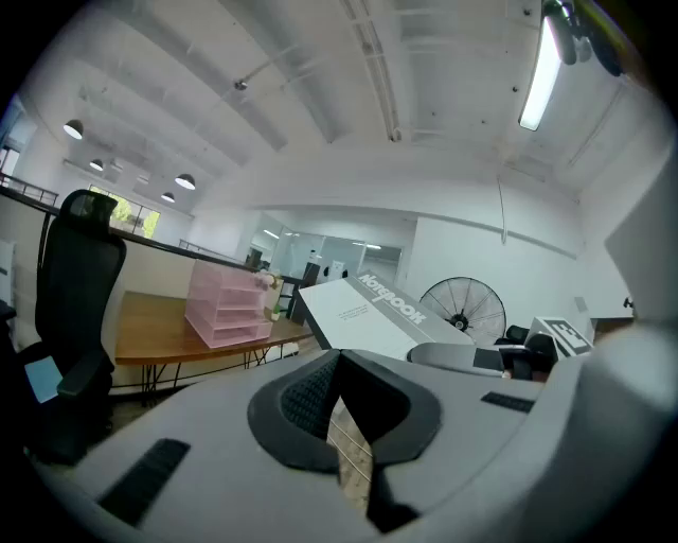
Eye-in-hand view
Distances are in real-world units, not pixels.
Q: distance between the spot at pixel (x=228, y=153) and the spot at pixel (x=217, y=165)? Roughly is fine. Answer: about 79 centimetres
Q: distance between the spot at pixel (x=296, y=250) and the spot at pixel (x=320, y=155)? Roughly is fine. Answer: about 272 centimetres
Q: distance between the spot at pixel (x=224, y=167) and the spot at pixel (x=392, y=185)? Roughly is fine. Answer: about 454 centimetres
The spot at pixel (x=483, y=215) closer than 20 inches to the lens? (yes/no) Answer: no
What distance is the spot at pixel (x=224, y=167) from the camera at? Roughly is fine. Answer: about 341 centimetres
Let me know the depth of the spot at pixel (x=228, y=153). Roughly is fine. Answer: about 291 centimetres
